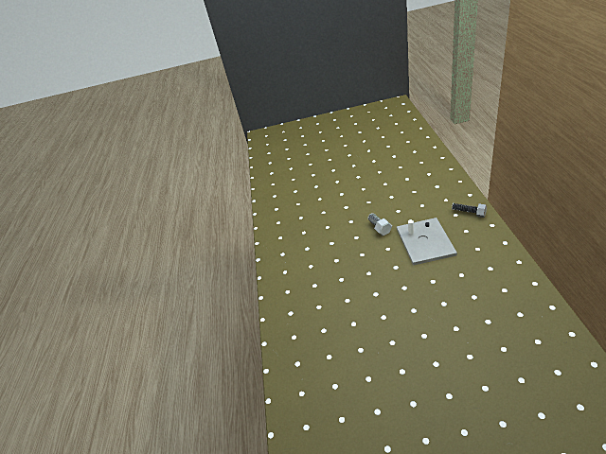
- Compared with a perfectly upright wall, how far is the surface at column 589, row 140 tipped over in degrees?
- Approx. 0°
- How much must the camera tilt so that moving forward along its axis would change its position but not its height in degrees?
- Approx. 40°
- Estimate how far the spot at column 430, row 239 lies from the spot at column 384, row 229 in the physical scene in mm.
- Approx. 98 mm
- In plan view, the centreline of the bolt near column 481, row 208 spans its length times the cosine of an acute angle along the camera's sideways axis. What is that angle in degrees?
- Approx. 28°
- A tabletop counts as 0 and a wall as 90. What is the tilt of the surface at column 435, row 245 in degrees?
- Approx. 0°
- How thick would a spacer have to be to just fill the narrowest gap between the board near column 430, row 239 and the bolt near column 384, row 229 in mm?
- Approx. 12 mm
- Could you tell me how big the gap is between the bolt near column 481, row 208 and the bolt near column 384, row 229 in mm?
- Approx. 141 mm
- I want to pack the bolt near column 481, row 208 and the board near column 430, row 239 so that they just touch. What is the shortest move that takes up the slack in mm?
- Approx. 42 mm
